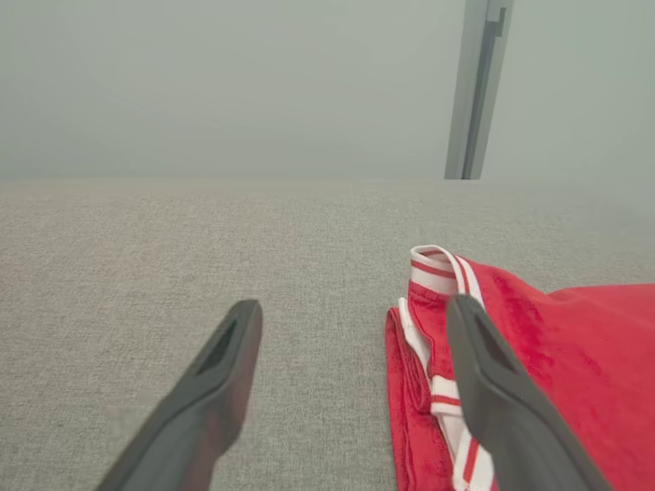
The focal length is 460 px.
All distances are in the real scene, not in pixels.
Measure the straight-line distance from the spot at pixel (303, 175) to the spot at pixel (480, 175).
310 mm.
Which has the larger distance to the camera, the spot at pixel (148, 474) or the spot at pixel (57, 235)?
The spot at pixel (57, 235).
Give me the range from the camera to the spot at pixel (45, 257).
333 mm.
Please determine how far apart the spot at pixel (179, 200) and the spot at pixel (57, 235) are.
104 mm.
How far off is the spot at pixel (303, 175) from whoever took this picture?
802 mm.
Estimate the distance between the camera and the spot at pixel (480, 175).
802 mm.
Tell me how far into the scene the spot at pixel (179, 200) sits, measured from the camera.
427 mm.
What's the z-distance of the spot at pixel (346, 218) from the camera?
398 mm.
